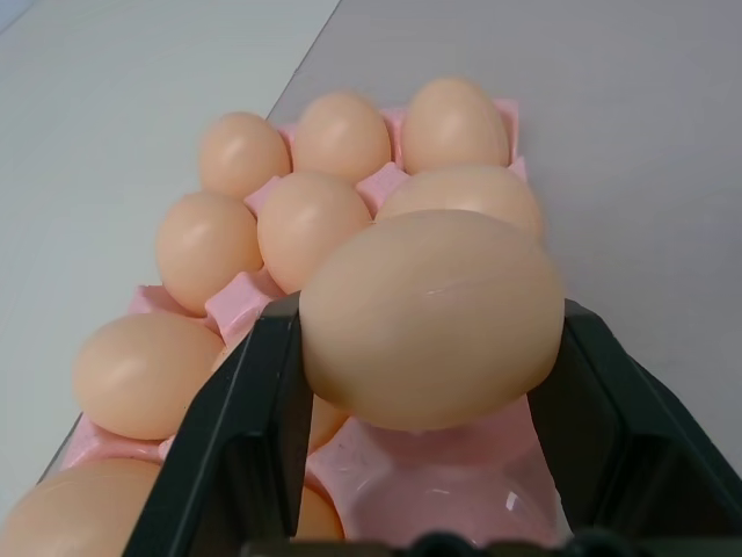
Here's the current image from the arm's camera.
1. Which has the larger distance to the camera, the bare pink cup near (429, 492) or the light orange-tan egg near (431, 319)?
bare pink cup
